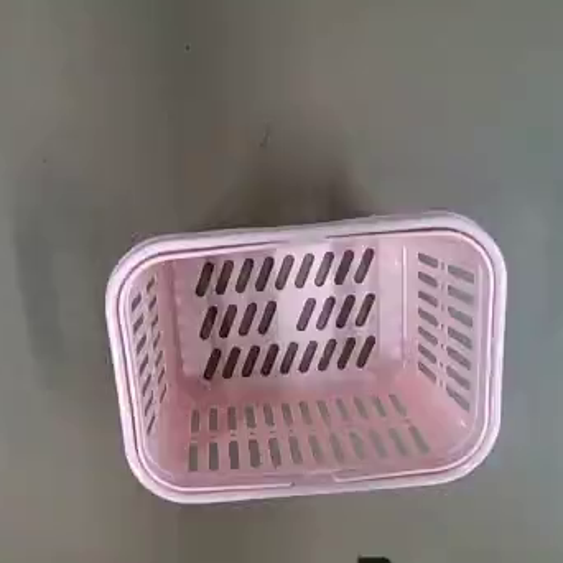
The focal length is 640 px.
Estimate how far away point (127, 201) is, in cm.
56.8
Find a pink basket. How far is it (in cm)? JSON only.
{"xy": [318, 358], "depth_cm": 60.5}
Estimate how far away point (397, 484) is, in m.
0.469
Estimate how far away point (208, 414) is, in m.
0.589
